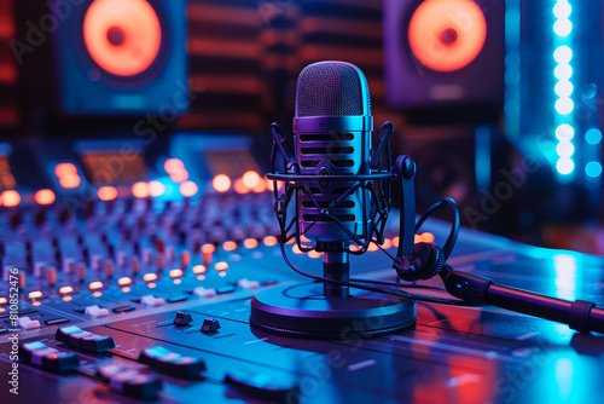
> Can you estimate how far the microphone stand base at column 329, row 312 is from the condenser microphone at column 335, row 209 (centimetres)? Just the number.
9.2
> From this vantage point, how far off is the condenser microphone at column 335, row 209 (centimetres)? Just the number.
100.2
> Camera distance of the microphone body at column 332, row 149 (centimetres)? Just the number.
100.0
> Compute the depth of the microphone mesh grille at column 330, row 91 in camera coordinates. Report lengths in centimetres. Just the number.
99.6
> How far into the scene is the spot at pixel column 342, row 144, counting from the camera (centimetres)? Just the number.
99.4
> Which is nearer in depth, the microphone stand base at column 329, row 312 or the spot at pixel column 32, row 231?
microphone stand base at column 329, row 312
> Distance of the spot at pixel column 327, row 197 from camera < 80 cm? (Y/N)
N
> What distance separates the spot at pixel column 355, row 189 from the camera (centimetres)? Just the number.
99.3
